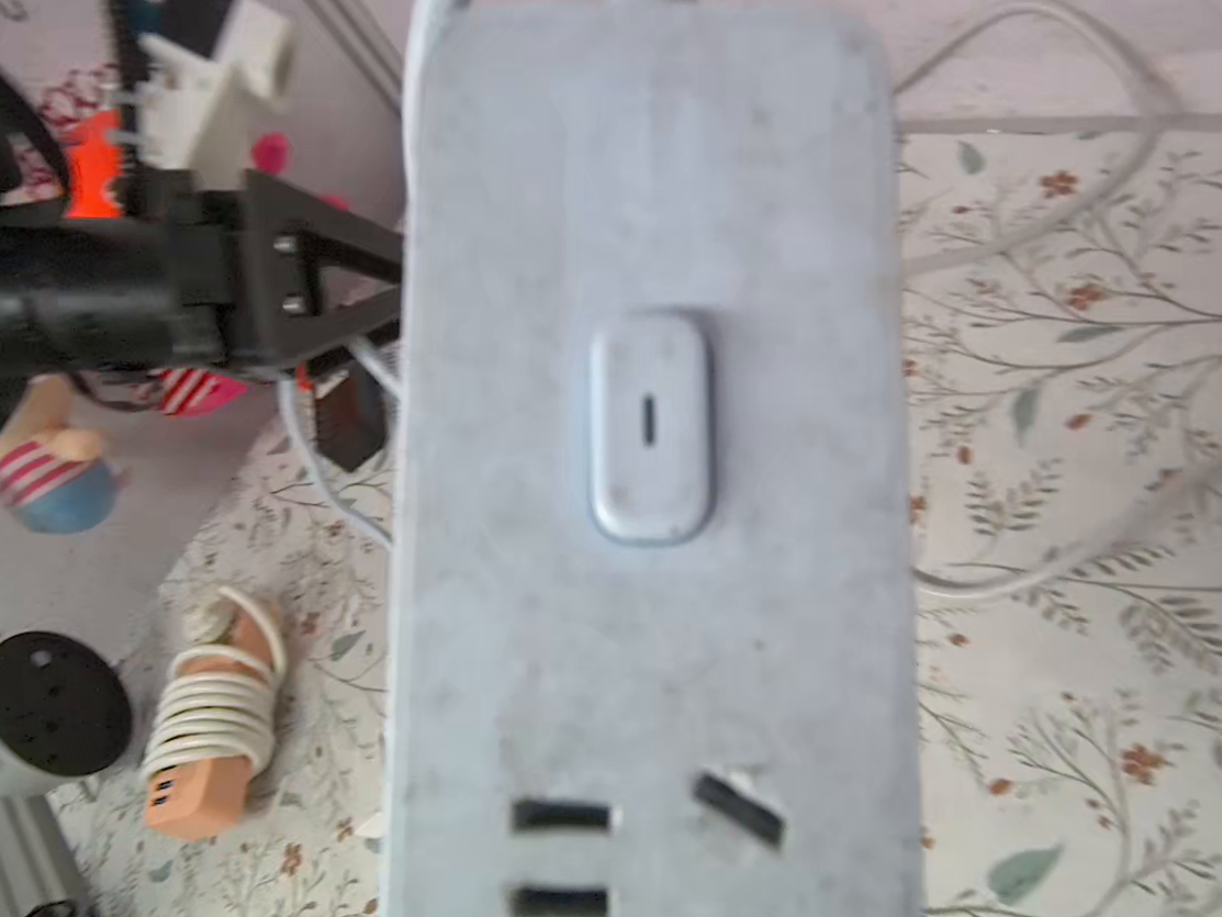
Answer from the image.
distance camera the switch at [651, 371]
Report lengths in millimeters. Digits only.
65
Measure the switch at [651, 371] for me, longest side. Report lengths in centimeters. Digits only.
1.9
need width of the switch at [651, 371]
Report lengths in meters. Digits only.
0.010
